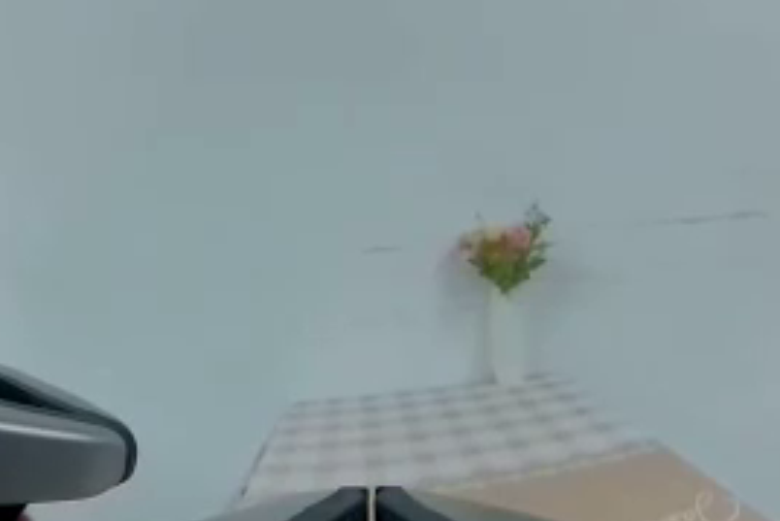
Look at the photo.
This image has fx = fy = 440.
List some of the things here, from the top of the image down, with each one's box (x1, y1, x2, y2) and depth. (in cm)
1. white flower vase: [486, 285, 527, 387]; 86.7 cm
2. checkered tablecloth: [242, 378, 658, 501]; 68.5 cm

